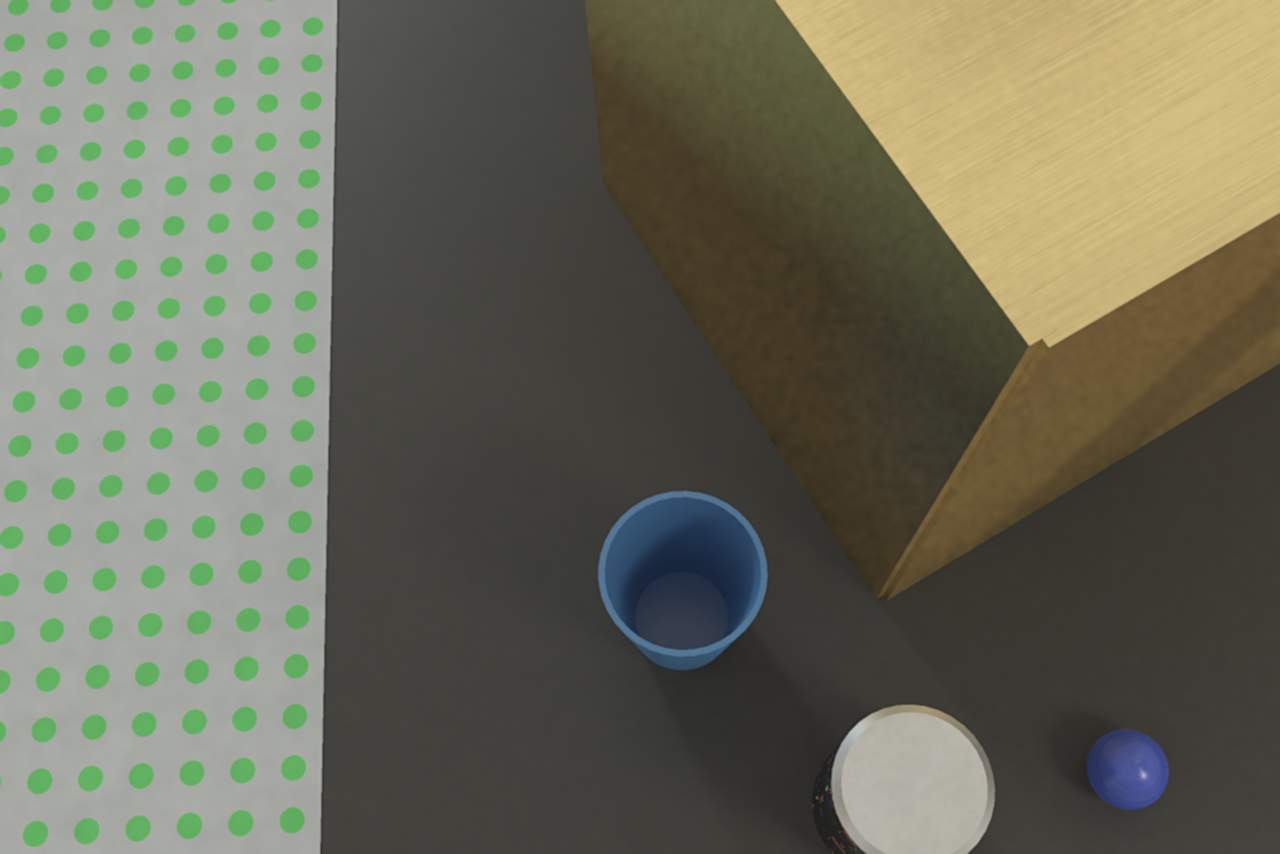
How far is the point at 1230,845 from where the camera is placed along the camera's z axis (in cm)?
76.1

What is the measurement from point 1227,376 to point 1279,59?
1.011ft

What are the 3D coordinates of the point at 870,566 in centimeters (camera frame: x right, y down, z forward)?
(12.2, 7.4, 78.0)

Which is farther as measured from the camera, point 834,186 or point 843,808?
point 843,808

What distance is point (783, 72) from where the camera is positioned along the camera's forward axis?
20.76 inches

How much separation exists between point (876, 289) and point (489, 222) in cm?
38.4

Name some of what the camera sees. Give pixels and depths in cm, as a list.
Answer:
- can (904, 786): 66.7 cm

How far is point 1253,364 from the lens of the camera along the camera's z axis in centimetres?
78.2

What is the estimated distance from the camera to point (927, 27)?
496 millimetres

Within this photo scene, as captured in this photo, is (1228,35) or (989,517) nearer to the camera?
(1228,35)

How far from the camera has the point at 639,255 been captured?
34.54 inches

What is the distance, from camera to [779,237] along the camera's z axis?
63.1 cm

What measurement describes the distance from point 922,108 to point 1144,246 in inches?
3.31

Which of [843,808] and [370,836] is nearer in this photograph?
[843,808]

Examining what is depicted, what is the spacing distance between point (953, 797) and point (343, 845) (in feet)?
1.047

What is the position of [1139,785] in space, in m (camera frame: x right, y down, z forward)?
(0.249, 0.179, 0.736)

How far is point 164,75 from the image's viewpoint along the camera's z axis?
1.961 meters

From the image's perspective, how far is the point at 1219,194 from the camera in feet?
1.552
